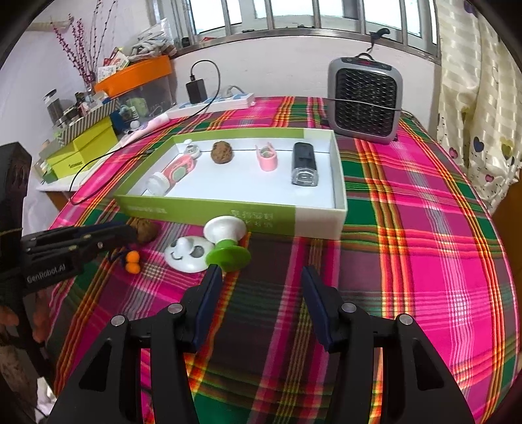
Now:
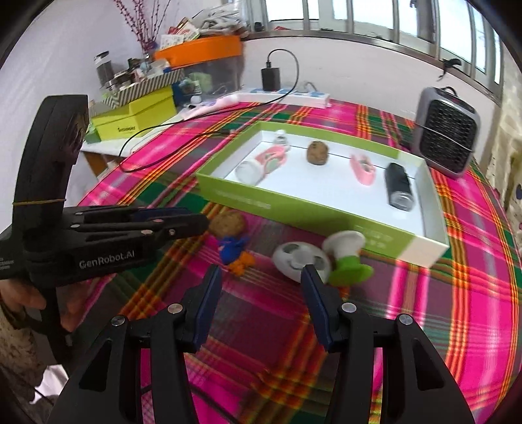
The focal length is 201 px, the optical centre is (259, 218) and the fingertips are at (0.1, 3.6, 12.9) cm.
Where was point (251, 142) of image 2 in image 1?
[166, 156]
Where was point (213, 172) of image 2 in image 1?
[129, 190]
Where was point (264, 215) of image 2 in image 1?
[173, 220]
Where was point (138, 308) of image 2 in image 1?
[83, 312]
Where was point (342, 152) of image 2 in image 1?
[248, 145]
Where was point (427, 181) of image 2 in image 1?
[334, 152]
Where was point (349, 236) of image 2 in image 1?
[220, 221]
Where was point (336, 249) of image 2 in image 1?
[214, 236]
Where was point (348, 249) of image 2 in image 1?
[222, 234]
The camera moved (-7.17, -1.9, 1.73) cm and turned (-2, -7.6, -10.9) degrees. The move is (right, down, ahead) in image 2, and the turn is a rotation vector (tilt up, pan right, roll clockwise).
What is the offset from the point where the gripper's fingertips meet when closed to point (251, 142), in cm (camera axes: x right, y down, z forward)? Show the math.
In image 1: (166, 156)
Lens distortion: too large to triangulate
Depth by eye ≈ 26.5 cm
Right of the camera ≈ -1.2 cm
Down from the camera ≈ -10.7 cm
Offset = (right, down, depth) - fingertips = (-1.2, -10.7, 26.5) - (0.1, 3.6, 12.9) = (-1.3, -14.3, 13.6) cm
Between the fingers? no
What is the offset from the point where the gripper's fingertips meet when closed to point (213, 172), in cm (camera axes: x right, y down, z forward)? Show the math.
In image 1: (129, 190)
Lens distortion: too large to triangulate
Depth by eye ≈ 21.1 cm
Right of the camera ≈ -5.0 cm
Down from the camera ≈ -5.1 cm
Offset = (right, down, depth) - fingertips = (-5.0, -5.1, 21.1) - (0.1, 3.6, 12.9) = (-5.1, -8.7, 8.2) cm
Between the fingers? no
